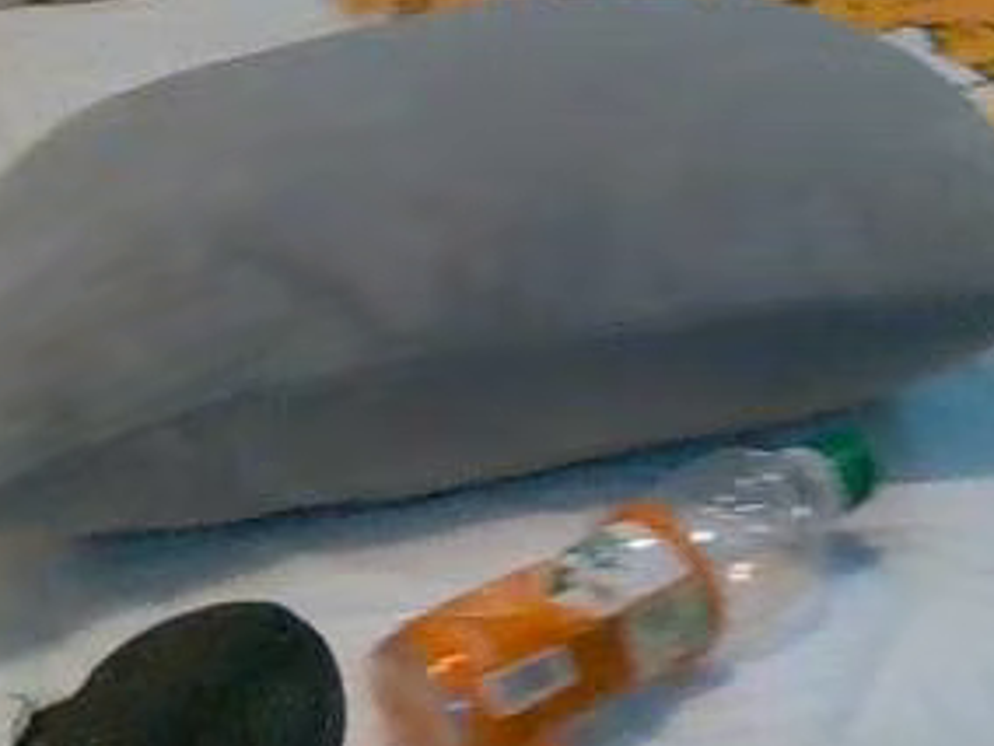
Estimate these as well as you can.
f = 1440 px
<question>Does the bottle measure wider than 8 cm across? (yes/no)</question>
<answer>no</answer>
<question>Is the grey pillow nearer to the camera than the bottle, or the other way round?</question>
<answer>the bottle</answer>
